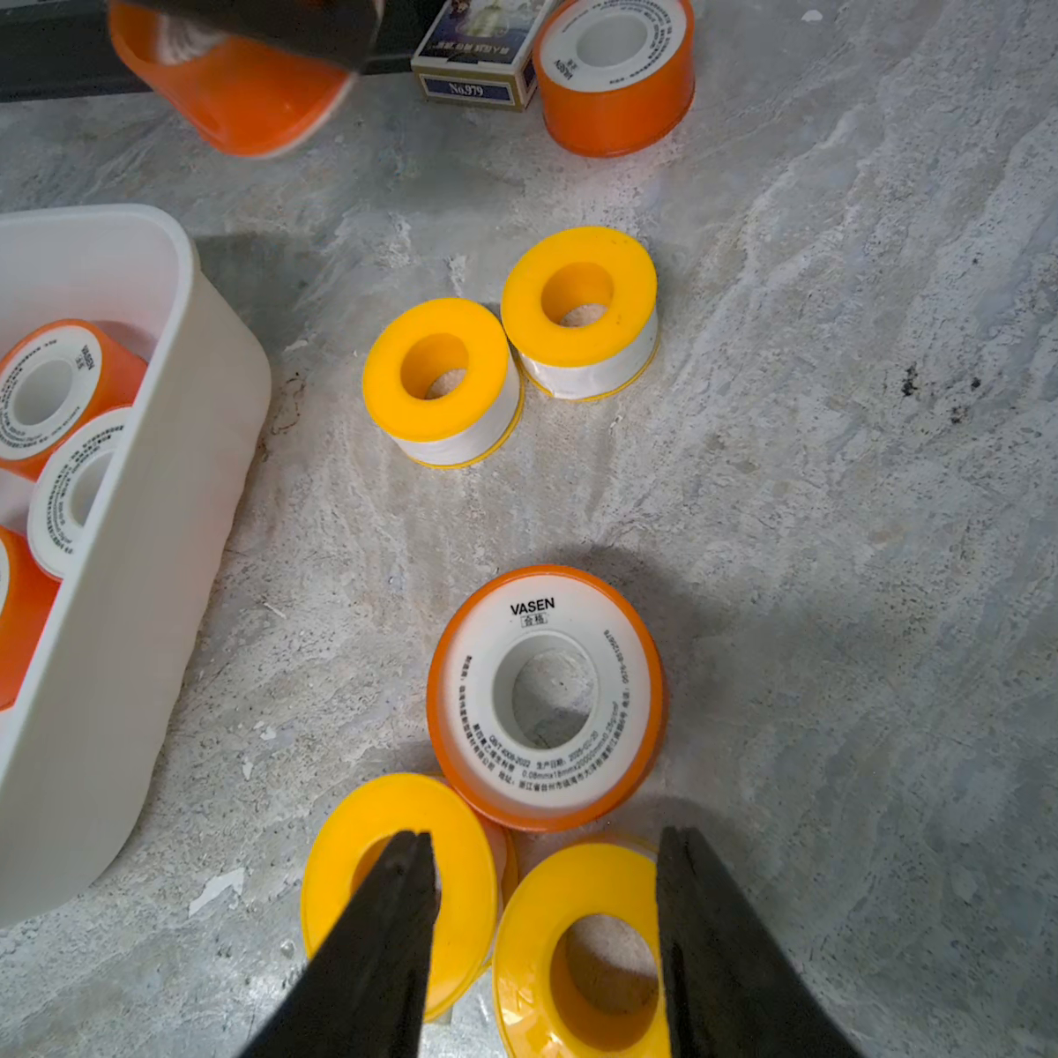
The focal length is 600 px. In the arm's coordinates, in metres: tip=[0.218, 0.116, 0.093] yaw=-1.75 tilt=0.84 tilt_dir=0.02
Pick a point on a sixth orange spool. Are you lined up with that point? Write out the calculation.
Sixth orange spool: pixel (543, 696)
Where the gripper would land if lowered vertically: (587, 825)
Offset right in the picture: about -0.016 m
Offset up in the picture: about 0.033 m
Picture right, in the arm's axes = (cos(yaw), sin(yaw)) = (cos(-1.75), sin(-1.75)) = (-0.178, -0.984)
Picture up, in the arm's axes = (-sin(yaw), cos(yaw)) = (0.984, -0.178)
Move = offset right * picture right + offset up * picture up = -0.016 * (-0.178, -0.984) + 0.033 * (0.984, -0.178) = (0.035, 0.010) m
Target = tip + move = (0.218, 0.116) + (0.035, 0.010) = (0.253, 0.126) m
Distance to move = sqrt(0.035^2 + 0.010^2) = 0.036 m
Lined up (within 0.02 m)? 0.036 >= 0.02, so no
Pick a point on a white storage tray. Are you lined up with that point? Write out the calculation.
White storage tray: pixel (213, 441)
Where the gripper would land if lowered vertically: (587, 825)
Offset right in the picture: about -0.137 m
Offset up in the picture: about 0.117 m
Picture right, in the arm's axes = (cos(yaw), sin(yaw)) = (cos(-1.75), sin(-1.75)) = (-0.178, -0.984)
Picture up, in the arm's axes = (-sin(yaw), cos(yaw)) = (0.984, -0.178)
Move = offset right * picture right + offset up * picture up = -0.137 * (-0.178, -0.984) + 0.117 * (0.984, -0.178) = (0.140, 0.114) m
Target = tip + move = (0.218, 0.116) + (0.140, 0.114) = (0.358, 0.230) m
Distance to move = sqrt(0.140^2 + 0.114^2) = 0.181 m
Lined up (within 0.02 m)? 0.181 >= 0.02, so no
